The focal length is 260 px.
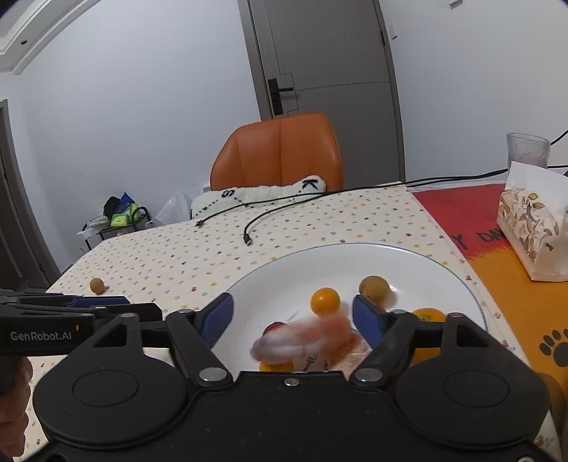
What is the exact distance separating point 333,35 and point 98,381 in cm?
179.5

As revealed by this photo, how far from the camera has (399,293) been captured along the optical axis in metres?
0.212

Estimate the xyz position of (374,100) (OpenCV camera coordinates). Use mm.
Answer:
(520, -845, 1466)

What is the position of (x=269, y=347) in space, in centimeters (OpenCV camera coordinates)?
(-1.4, 7.1, 15.6)

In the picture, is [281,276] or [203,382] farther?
[281,276]

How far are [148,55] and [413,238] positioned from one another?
196.6cm

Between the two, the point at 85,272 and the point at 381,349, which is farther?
the point at 85,272

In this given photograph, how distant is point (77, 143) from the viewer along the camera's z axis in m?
1.571

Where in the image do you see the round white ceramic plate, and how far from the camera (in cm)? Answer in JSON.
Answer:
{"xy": [444, 270], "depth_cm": 19.0}

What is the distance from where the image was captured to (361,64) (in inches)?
53.72

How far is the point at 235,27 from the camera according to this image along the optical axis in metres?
1.271

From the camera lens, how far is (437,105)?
1007 mm

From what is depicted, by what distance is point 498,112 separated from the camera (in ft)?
1.967

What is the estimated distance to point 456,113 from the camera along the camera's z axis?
2.853 ft

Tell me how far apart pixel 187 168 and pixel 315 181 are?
4.190ft

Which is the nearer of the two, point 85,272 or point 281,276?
point 281,276

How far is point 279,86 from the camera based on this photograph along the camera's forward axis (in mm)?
1449

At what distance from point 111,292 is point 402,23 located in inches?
65.25
